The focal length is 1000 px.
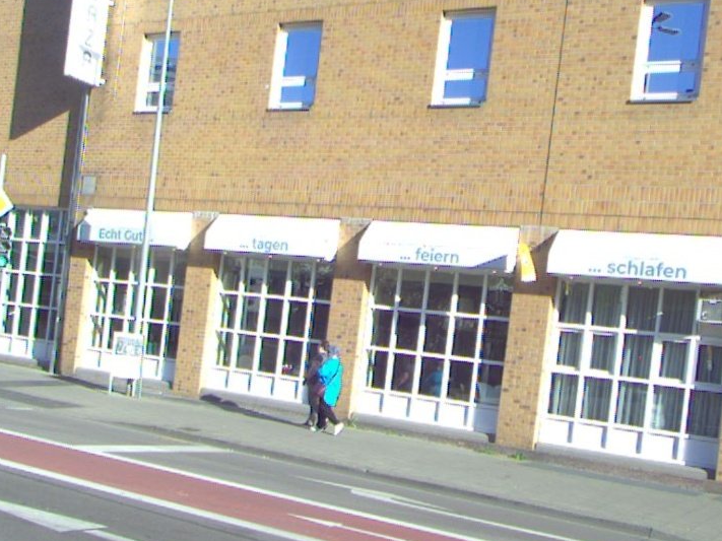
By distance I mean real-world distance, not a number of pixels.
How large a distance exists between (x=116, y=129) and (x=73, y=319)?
14.5ft

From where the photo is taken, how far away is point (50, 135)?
25.2 meters

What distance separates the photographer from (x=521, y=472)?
613 inches

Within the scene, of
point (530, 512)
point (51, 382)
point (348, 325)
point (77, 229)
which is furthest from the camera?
point (77, 229)

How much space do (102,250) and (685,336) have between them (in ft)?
45.7

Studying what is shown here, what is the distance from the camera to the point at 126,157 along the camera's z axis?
77.2ft

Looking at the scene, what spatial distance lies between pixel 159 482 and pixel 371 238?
957 cm

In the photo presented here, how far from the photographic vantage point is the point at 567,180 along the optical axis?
1788 centimetres

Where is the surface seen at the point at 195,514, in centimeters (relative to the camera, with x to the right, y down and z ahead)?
(-151, 213, 897)

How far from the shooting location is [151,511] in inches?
347

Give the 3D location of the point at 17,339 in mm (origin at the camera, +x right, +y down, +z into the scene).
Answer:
(-8687, 1686, 25245)

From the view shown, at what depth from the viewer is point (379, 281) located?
20142mm

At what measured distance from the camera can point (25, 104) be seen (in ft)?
84.3

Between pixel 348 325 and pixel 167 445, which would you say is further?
pixel 348 325

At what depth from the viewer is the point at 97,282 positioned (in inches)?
943

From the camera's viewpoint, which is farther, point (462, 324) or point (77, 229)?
point (77, 229)

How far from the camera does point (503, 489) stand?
13.6m

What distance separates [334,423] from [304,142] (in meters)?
6.21

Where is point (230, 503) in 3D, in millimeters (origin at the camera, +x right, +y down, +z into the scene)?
(-1296, 2225, 9747)

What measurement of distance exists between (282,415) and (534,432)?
5.41 meters

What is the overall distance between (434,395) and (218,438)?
628cm

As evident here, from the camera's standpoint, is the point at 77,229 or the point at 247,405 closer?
the point at 247,405

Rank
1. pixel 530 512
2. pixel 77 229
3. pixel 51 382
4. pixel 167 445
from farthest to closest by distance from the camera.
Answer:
pixel 77 229 → pixel 51 382 → pixel 167 445 → pixel 530 512
